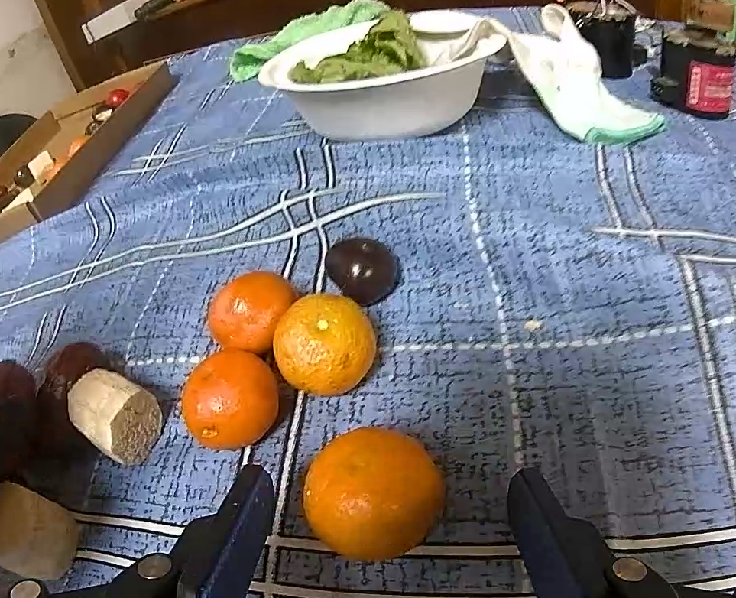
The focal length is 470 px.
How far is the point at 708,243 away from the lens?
16.8 centimetres

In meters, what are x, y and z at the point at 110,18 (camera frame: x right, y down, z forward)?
(-0.583, -0.653, 0.809)

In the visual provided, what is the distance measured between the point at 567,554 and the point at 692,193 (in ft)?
0.655

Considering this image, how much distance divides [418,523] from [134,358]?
0.147 metres

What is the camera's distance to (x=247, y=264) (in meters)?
0.213

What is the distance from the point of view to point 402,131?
0.248 meters

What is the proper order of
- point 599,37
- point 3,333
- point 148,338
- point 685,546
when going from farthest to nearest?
point 599,37 > point 3,333 > point 148,338 > point 685,546

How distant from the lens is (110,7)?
89.6 cm

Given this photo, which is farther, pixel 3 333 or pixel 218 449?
pixel 3 333

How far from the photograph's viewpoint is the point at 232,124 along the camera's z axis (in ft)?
1.166

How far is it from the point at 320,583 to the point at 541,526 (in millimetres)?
64

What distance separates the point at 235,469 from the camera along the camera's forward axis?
0.475 feet

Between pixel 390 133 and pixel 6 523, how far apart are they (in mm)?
254

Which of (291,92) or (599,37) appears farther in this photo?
(599,37)

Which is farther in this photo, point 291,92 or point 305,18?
point 305,18

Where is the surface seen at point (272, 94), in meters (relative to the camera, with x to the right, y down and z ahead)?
(-0.085, -0.183, 0.384)

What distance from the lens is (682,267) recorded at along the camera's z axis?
0.128 meters

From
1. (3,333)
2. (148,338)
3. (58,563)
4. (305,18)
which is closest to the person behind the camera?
(58,563)

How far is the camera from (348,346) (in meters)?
0.143

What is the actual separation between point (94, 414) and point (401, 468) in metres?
0.113

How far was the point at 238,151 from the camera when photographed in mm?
315

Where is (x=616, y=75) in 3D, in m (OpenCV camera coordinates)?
(0.187, -0.179, 0.297)

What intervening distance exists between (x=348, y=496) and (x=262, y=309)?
76 mm
